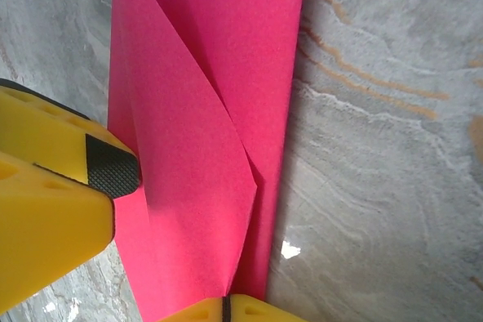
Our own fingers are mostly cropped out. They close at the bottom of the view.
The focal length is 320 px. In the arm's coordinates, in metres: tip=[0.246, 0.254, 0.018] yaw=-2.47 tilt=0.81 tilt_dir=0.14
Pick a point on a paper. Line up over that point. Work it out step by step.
Paper: pixel (201, 67)
Going straight down, the gripper lands at: (242, 305)
Gap right in the image ≈ -0.010 m
Gap up in the image ≈ 0.073 m
Image right, in the arm's axes = (cos(yaw), sin(yaw)) = (cos(-2.47), sin(-2.47)) = (-0.783, -0.622)
Image up, in the arm's axes = (-sin(yaw), cos(yaw)) = (0.622, -0.783)
Move = gap right × image right + gap up × image up = -0.010 × (-0.783, -0.622) + 0.073 × (0.622, -0.783) = (0.053, -0.051) m
Goal = tip + move = (0.246, 0.254) + (0.053, -0.051) = (0.299, 0.203) m
Distance to move = √(0.053² + (-0.051)²) = 0.074 m
Lined up before moving (within 0.02 m)? 0.074 ≥ 0.02, so no
